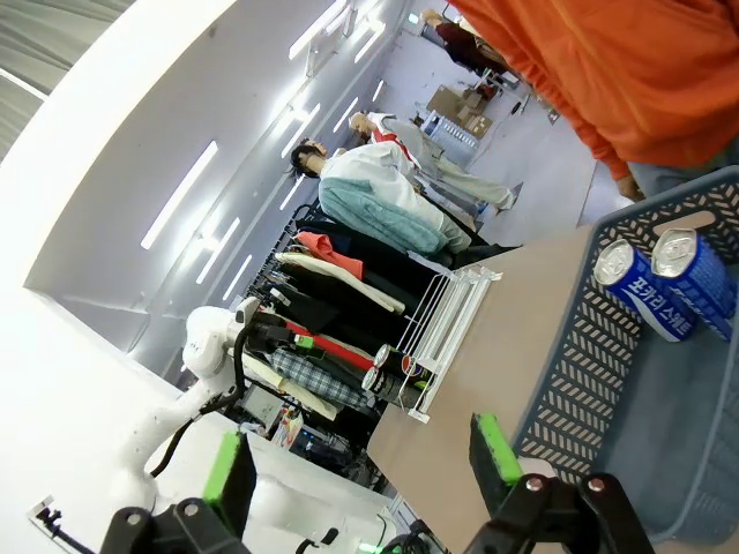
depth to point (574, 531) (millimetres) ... 82
